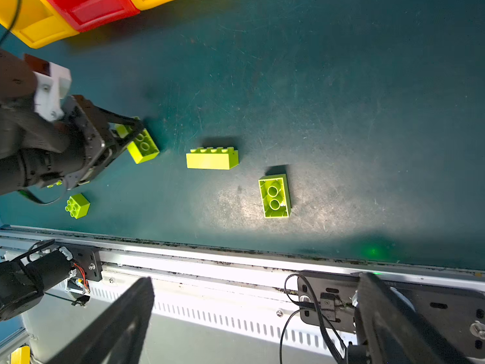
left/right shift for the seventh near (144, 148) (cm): left 16
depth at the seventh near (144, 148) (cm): 34
